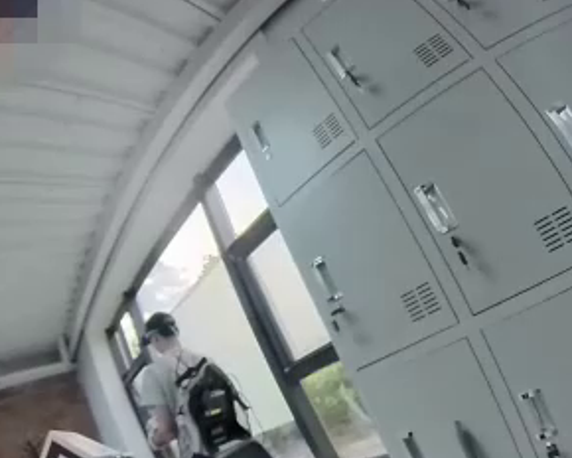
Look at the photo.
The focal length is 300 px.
the spot at pixel (535, 121)–the spot at pixel (251, 243) distance (inches): 67
the spot at pixel (429, 306) z distance from camera (inches): 20
the spot at pixel (448, 212) depth (from camera) (inches): 20
depth of the spot at pixel (251, 243) (inches): 77
the spot at pixel (456, 301) distance from viewpoint (inches): 19
the spot at pixel (310, 151)/the spot at pixel (535, 121) closer to camera: spot at pixel (535, 121)
d(the spot at pixel (448, 212), the spot at pixel (429, 306)) (inches): 7
